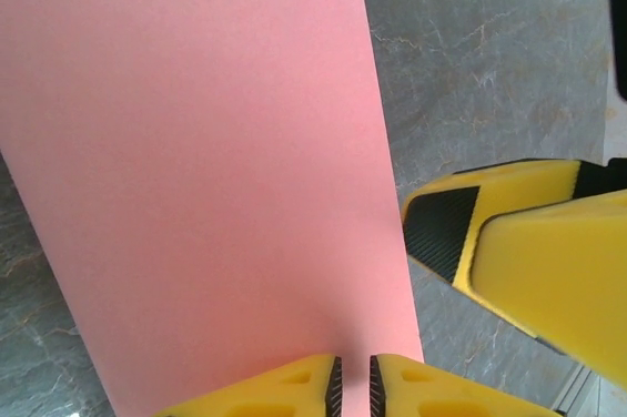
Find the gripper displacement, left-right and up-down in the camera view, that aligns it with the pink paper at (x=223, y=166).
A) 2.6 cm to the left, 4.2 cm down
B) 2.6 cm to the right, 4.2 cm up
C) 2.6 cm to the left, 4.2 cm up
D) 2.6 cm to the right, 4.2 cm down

C

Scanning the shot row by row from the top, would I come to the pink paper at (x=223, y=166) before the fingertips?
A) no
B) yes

B

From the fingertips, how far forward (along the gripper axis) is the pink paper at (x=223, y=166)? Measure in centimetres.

1.2 cm

